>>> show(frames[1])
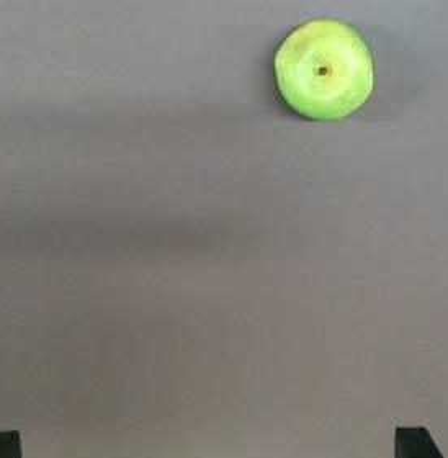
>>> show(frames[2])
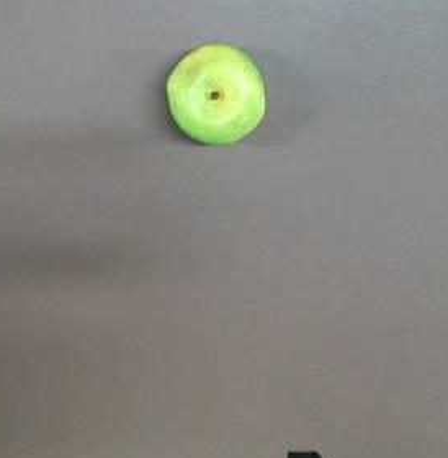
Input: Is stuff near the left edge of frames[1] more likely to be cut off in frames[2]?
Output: Yes
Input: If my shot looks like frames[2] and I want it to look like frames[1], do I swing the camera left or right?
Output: Left
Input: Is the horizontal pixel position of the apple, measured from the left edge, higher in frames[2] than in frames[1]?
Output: No
